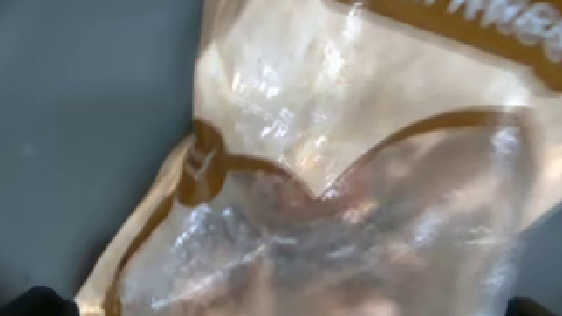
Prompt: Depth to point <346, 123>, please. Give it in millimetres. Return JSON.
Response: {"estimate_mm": 163}

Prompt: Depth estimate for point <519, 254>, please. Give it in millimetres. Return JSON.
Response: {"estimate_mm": 185}

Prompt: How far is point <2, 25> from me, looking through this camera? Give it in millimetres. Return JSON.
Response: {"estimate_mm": 165}

